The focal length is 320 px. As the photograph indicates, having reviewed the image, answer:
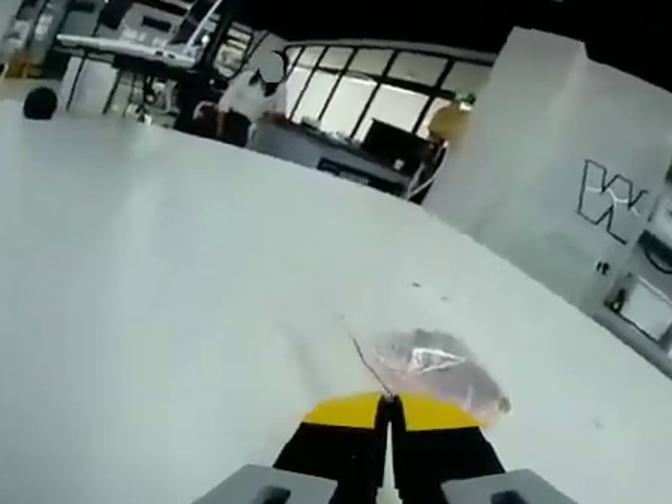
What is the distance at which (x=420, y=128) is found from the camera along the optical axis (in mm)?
3674

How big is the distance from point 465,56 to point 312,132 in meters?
2.611

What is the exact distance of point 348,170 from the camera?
7.636ft

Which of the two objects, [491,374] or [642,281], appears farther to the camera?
[642,281]

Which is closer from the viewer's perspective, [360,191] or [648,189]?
[360,191]

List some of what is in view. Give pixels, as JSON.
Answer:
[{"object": "small clear bag", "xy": [426, 366]}]

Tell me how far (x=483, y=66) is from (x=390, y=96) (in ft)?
4.586

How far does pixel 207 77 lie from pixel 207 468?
72.0 centimetres

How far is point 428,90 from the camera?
361.5cm

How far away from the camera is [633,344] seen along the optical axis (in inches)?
47.34

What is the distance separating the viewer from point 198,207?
28.1cm

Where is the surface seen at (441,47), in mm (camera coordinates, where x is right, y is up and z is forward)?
(1316, 2761, 3413)

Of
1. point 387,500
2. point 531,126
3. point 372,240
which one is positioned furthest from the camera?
point 531,126

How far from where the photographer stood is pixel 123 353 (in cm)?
11.3

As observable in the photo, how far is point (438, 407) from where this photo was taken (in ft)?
0.285

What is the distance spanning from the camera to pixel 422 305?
290 millimetres

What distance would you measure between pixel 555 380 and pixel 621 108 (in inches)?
111.81

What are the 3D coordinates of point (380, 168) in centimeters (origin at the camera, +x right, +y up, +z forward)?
(34.6, 66.9, 245.8)
